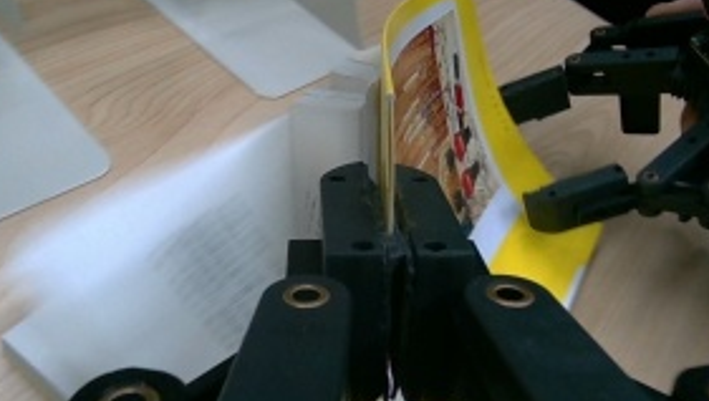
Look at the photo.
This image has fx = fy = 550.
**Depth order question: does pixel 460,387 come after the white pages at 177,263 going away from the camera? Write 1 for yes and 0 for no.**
0

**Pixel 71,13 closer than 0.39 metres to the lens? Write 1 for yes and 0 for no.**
1

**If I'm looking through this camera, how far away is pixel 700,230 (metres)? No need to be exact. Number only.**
0.32

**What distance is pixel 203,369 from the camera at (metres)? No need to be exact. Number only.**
0.18

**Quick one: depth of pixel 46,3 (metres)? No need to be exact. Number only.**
0.28

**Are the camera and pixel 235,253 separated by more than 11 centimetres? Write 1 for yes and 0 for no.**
1

